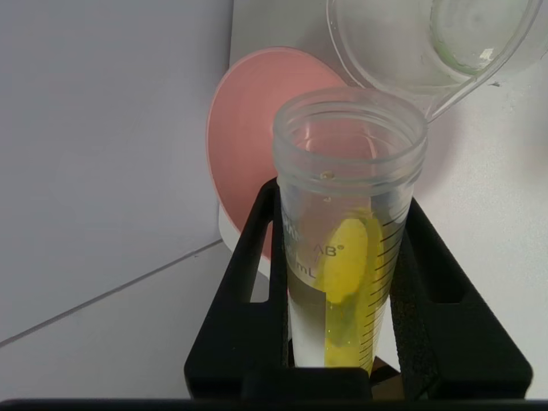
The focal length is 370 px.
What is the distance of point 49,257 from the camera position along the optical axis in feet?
0.997

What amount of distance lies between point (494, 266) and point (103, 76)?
1.017ft

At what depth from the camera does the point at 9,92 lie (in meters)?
0.237

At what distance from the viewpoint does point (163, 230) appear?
15.07 inches

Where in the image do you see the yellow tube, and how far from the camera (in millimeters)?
(347, 228), 86 millimeters

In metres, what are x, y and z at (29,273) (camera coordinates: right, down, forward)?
(-0.188, 0.053, 0.298)

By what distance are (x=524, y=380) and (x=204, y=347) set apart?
56mm

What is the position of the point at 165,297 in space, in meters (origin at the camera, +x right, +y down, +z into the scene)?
(-0.123, 0.105, 0.431)

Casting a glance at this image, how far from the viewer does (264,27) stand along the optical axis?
1.023 ft

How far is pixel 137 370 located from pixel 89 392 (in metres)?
0.059

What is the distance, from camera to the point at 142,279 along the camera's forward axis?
0.391 meters

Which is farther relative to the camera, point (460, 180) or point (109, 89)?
point (109, 89)

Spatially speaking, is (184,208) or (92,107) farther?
(184,208)

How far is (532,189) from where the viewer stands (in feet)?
0.712

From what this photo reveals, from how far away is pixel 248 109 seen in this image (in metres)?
0.283

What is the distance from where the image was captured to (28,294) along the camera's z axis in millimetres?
304

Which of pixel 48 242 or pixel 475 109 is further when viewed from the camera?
pixel 48 242

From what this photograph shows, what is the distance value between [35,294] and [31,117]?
0.145 metres
